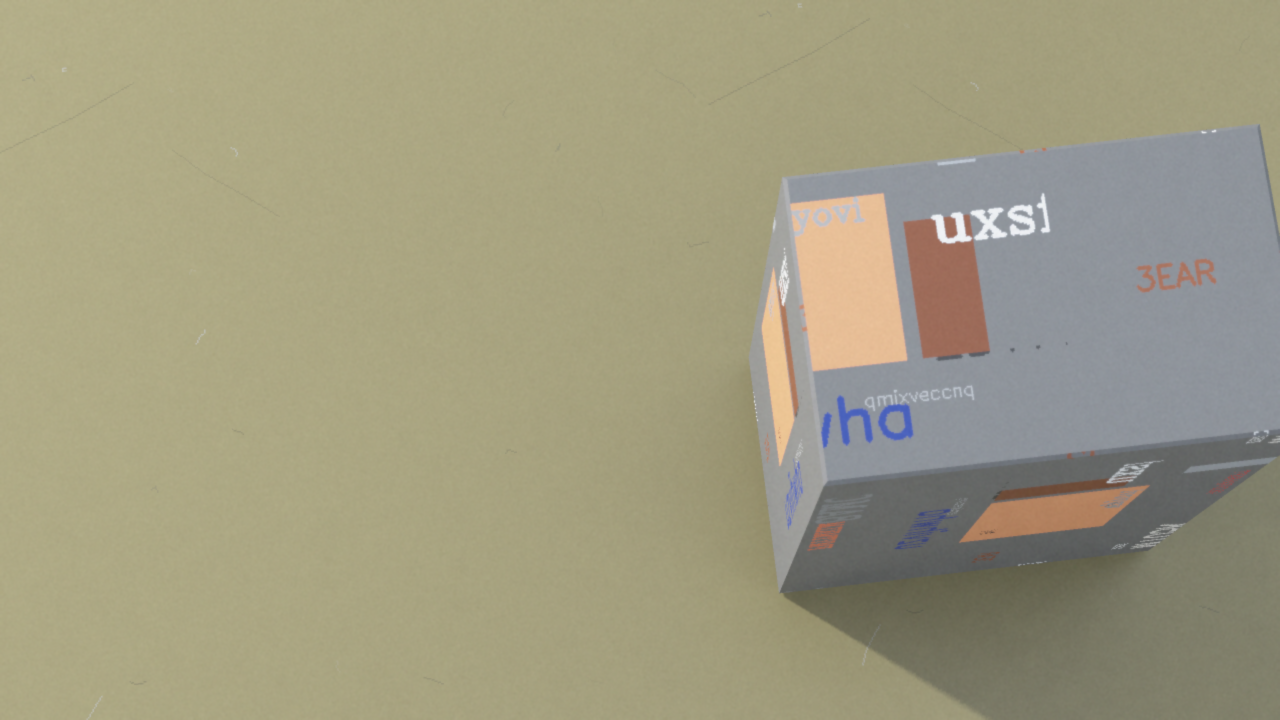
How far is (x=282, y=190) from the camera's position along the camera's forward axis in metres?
0.63

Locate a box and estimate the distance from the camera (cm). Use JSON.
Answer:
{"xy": [1015, 354], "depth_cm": 45.8}

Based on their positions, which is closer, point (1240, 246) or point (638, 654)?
point (1240, 246)

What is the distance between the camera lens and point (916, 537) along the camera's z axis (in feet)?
1.75

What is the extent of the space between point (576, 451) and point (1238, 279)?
20.1 cm

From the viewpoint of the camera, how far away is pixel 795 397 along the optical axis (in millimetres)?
492

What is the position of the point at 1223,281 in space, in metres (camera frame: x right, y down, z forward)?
(0.109, -0.015, 0.461)

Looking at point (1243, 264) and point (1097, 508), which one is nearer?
point (1243, 264)

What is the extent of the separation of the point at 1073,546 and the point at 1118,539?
0.42 inches

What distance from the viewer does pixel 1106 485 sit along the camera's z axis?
0.49 meters

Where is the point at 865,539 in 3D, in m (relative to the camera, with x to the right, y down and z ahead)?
(0.048, 0.038, 0.529)

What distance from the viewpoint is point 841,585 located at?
0.60m

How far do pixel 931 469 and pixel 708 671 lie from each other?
0.16 meters

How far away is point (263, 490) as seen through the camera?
61.0 centimetres

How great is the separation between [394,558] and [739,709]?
0.301ft

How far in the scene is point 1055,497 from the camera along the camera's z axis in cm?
50.1

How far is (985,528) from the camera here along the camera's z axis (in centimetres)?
53.4
